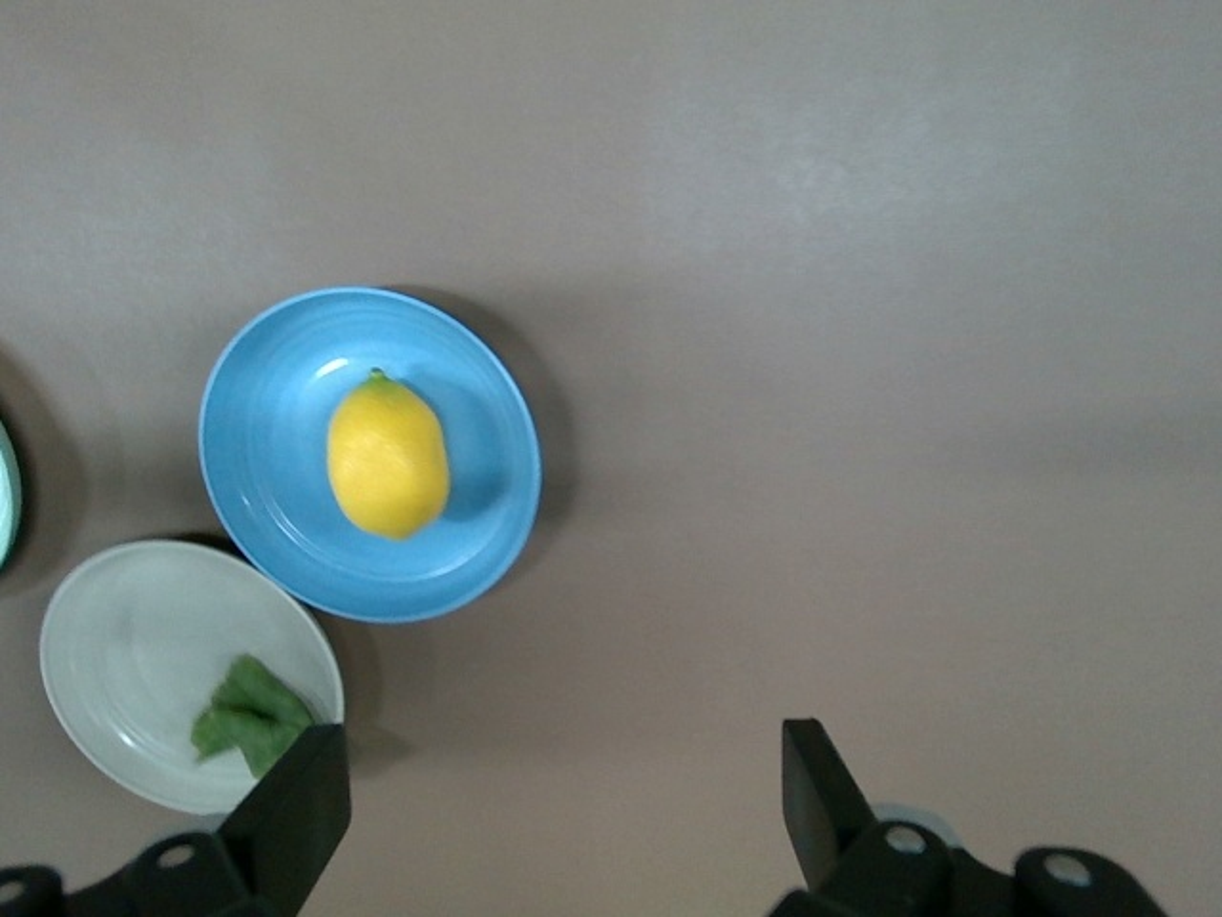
Exceeds 3.1 inches in width: the blue plate at pixel (x=281, y=377)? True or false?
true
Looking at the lemon at pixel (x=388, y=467), how wide is it?
2.9 inches
What's the depth to the lemon at pixel (x=388, y=467)?
14.7 inches
I want to know how far the blue plate at pixel (x=281, y=377) is from the lemon at pixel (x=388, y=467).
3.9 inches
